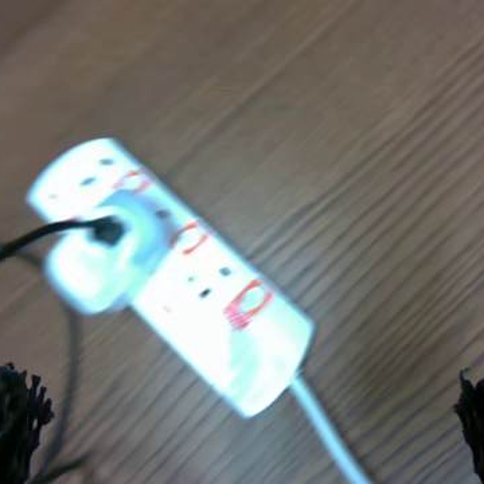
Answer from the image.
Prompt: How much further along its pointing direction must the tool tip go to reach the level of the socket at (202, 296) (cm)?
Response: 15.1 cm more.

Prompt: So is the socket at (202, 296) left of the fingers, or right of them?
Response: It's left for the socket at (202, 296).

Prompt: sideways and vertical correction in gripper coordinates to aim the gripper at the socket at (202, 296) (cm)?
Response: The gripper should go 3.5 cm left and 6.8 cm down.

